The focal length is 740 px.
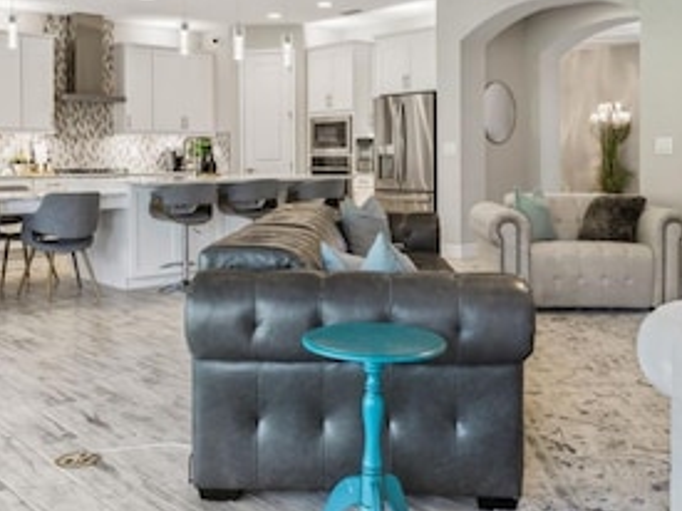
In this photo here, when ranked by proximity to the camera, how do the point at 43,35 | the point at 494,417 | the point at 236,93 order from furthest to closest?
the point at 236,93 → the point at 43,35 → the point at 494,417

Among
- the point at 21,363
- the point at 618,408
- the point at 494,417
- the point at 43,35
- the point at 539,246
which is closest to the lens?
the point at 494,417

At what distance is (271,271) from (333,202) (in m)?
5.32

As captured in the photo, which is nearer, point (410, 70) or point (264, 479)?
point (264, 479)

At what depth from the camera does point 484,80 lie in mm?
7954

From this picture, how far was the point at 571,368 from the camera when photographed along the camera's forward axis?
3.98 m

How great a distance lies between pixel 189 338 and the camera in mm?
2364

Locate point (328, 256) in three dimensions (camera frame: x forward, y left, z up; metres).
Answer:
(2.67, 0.05, 0.01)

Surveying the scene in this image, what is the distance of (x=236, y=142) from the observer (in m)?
9.72

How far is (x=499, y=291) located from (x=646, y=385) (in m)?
1.76

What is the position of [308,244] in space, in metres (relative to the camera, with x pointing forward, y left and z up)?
(2.86, 0.13, 0.05)

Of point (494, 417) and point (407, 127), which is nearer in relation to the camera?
point (494, 417)

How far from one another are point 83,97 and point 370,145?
348 cm

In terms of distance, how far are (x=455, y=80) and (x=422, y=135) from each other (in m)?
0.78

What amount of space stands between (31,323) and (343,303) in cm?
333

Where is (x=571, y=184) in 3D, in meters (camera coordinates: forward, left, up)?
(10.88, -3.36, 1.08)

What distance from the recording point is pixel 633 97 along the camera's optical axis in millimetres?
10675

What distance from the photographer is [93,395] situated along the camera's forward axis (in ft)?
11.5

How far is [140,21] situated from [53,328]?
5.43 m

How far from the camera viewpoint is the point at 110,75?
28.8 ft

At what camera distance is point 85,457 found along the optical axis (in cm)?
281

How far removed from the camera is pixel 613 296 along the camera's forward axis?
5.29 m

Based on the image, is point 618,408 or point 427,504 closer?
point 427,504
